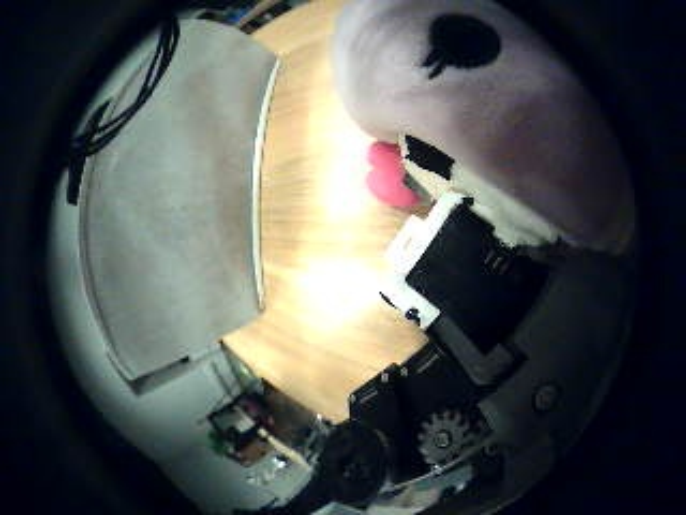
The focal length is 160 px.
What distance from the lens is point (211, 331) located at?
106 millimetres

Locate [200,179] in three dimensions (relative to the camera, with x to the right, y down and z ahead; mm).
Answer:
(-103, -54, 87)

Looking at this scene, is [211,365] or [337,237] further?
[211,365]

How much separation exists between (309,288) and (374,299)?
0.05 metres

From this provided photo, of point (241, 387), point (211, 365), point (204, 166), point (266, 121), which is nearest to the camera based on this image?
point (204, 166)

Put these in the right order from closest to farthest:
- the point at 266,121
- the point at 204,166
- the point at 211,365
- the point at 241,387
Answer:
the point at 204,166
the point at 266,121
the point at 211,365
the point at 241,387

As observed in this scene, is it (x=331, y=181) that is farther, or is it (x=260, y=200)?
(x=260, y=200)

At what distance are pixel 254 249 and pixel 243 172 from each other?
72 mm

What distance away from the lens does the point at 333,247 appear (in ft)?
0.36

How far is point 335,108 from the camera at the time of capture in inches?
3.63

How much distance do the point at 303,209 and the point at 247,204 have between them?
58 millimetres

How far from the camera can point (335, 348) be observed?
12.6 centimetres

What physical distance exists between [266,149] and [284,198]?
0.06 meters

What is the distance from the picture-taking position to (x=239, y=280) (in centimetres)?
13.1

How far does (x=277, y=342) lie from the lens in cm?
16.6

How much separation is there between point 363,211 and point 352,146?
4.3cm

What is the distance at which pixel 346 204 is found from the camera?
0.10m

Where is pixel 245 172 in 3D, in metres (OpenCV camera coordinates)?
(-0.084, -0.071, 0.121)

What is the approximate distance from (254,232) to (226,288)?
5.7 centimetres

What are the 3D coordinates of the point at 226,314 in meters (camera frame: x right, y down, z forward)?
(-0.102, 0.055, 0.120)

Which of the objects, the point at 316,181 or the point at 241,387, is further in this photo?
the point at 241,387

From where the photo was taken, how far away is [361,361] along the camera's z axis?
0.382 ft

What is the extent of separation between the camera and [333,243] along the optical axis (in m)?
0.11
